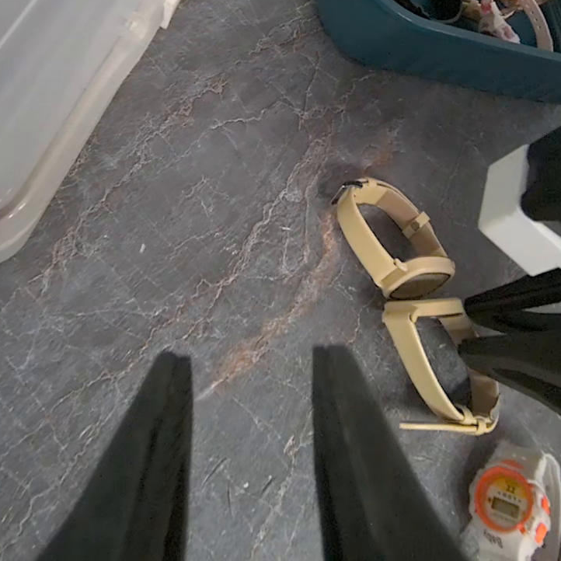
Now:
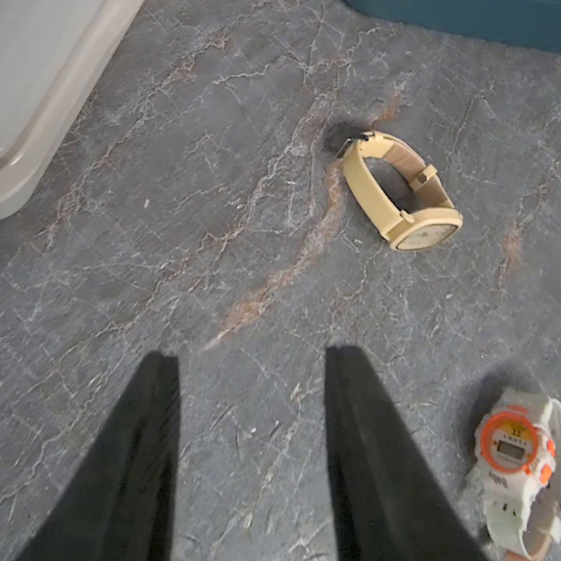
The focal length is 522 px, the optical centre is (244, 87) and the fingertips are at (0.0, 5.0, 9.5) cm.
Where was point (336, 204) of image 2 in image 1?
[329, 250]
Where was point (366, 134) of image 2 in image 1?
[360, 181]
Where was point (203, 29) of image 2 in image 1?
[201, 74]
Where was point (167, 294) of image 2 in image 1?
[161, 342]
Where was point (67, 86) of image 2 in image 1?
[71, 134]
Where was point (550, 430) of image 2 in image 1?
[544, 486]
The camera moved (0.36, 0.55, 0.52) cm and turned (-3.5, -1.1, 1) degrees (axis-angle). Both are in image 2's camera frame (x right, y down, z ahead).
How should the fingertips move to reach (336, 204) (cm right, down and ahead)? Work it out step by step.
Same point in image 1: (329, 250)
Lens distortion: small, but non-square pixels can throw off triangulation
Estimated depth: about 27.5 cm
Right of the camera: about 4.8 cm
Down from the camera: about 5.8 cm
Offset = (right, down, depth) - fingertips = (4.8, 5.8, 27.5) - (0.0, 5.0, 9.5) = (4.8, 0.8, 18.0) cm
Would closing now pinch that exact spot? no
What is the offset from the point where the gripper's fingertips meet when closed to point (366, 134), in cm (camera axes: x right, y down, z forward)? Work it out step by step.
Same point in image 1: (360, 181)
Lens distortion: small, but non-square pixels can throw off triangulation
Estimated depth: about 27.7 cm
Right of the camera: about 6.5 cm
Down from the camera: about 2.3 cm
Offset = (right, down, depth) - fingertips = (6.5, 2.3, 27.7) - (0.0, 5.0, 9.5) = (6.5, -2.7, 18.2) cm
Would closing now pinch that exact spot? no
